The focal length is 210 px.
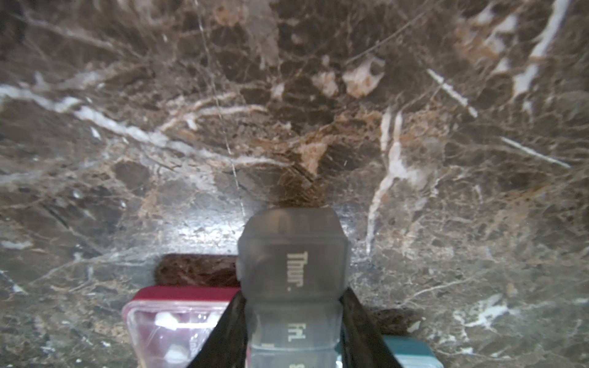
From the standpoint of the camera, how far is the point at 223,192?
0.332 ft

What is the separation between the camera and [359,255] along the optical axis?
0.378 ft

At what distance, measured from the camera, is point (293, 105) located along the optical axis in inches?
3.45

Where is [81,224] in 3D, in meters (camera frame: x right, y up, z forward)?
(-0.109, -0.020, 0.106)

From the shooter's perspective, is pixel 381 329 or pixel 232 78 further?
pixel 381 329

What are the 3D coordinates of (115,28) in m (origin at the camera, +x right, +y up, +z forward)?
(-0.067, 0.054, 0.077)

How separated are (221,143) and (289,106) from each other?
0.034 meters

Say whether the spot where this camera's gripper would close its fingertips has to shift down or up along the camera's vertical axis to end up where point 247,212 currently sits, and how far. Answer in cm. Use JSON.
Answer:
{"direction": "up", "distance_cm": 3.6}

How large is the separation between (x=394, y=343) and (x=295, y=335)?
0.265 feet

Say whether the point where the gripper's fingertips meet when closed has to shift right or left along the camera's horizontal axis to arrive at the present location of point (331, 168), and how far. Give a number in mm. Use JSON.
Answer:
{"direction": "right", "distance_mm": 17}

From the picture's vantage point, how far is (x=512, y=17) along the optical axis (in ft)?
0.255

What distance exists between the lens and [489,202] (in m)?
0.105

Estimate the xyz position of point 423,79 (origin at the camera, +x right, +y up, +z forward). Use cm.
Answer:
(5.3, 3.9, 8.5)

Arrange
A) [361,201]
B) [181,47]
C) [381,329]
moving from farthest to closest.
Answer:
[381,329] → [361,201] → [181,47]

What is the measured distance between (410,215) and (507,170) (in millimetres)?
48

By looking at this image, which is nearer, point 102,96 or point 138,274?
point 102,96

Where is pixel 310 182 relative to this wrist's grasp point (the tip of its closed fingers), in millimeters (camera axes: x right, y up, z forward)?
(8, 51, 5)

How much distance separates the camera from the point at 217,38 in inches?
3.11

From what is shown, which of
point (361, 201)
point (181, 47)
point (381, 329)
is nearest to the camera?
point (181, 47)

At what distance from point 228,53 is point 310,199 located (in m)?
0.068

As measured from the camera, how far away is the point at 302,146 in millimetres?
94

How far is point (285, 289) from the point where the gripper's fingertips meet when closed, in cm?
2.2

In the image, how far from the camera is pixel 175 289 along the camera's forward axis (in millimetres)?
110

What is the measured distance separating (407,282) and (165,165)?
0.145 metres

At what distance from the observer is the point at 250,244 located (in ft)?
0.240

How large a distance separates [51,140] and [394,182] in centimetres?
15.8

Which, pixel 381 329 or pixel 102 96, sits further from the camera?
pixel 381 329
